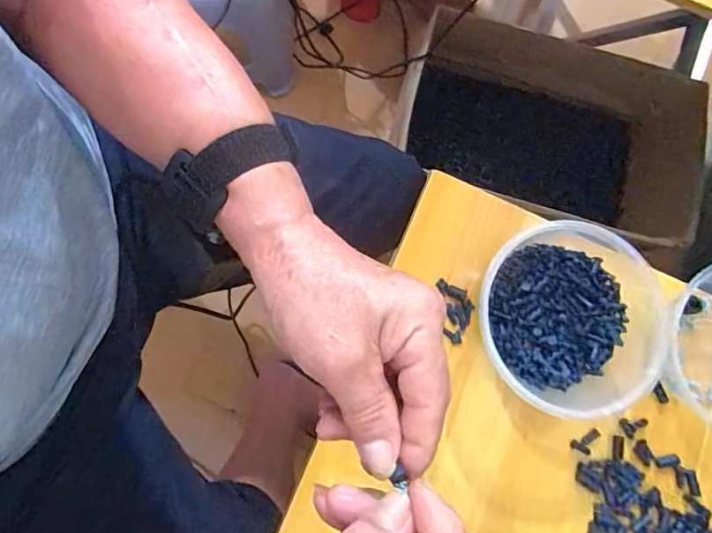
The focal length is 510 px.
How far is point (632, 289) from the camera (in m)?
0.380
